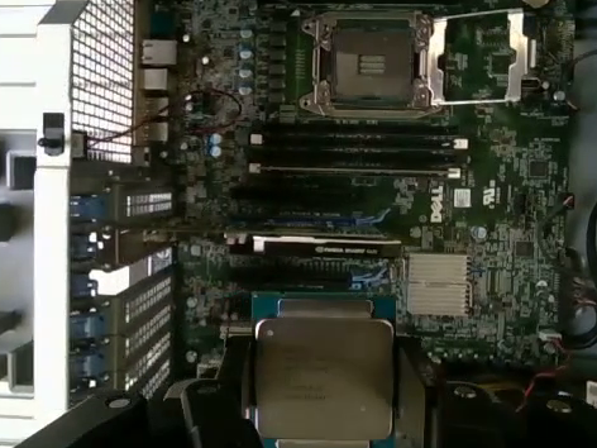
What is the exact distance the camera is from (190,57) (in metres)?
0.364

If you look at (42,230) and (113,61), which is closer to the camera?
(42,230)

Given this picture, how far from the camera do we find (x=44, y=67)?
0.220 metres

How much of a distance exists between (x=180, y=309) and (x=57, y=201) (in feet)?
0.576

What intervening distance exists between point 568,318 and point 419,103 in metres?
0.192

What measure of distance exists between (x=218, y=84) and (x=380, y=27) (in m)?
0.125

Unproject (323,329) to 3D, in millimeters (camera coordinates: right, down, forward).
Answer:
(8, 33, 157)

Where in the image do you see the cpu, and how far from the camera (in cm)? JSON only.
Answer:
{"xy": [323, 379], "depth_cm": 15.8}

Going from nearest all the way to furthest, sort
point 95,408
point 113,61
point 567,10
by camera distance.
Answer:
point 95,408, point 113,61, point 567,10

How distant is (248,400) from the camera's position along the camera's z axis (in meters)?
0.143

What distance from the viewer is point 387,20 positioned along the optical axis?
0.357 m

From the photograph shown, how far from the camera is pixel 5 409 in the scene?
423mm

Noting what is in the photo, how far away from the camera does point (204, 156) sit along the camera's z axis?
1.218ft

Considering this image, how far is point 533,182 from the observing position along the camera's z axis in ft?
1.199

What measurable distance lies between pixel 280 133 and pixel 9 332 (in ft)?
0.905

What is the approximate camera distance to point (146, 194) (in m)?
0.311

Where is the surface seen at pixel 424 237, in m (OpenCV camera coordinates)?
(0.092, 0.009, 0.371)

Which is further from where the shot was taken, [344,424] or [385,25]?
[385,25]
